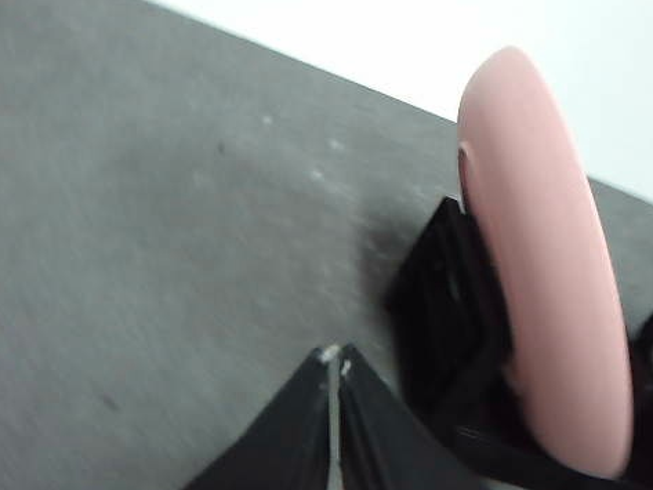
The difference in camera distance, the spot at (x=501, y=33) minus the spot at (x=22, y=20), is 0.20 metres.
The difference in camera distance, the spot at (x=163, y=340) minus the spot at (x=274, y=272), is -0.08 metres.
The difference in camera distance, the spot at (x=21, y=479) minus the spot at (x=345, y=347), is -0.12 metres.
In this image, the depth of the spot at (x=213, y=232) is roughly 0.37 metres.
